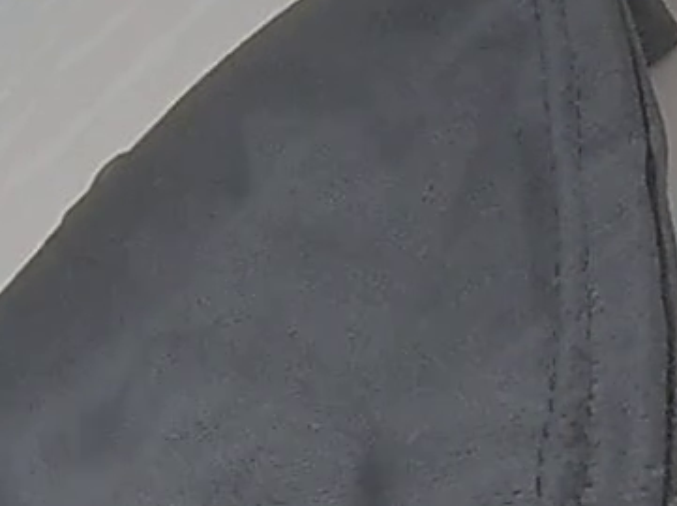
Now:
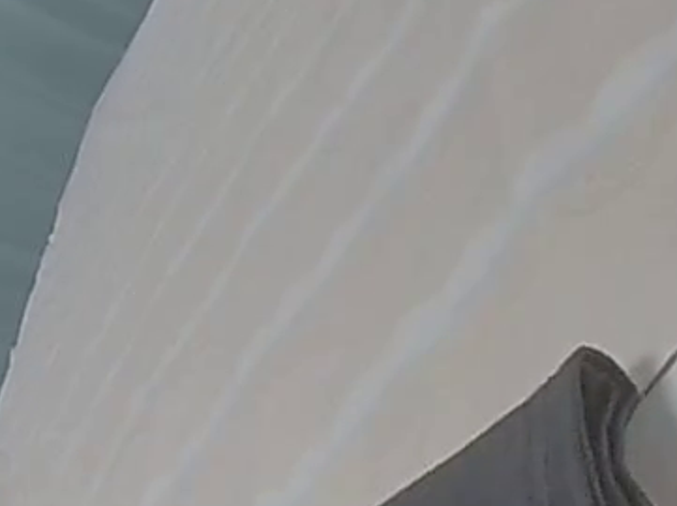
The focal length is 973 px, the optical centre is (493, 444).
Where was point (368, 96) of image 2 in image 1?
out of view
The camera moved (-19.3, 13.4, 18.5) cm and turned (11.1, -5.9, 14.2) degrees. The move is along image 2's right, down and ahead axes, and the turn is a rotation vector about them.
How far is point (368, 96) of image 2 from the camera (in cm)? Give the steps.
Same point in image 1: out of view, so can't triangulate
Estimated depth: about 33.9 cm
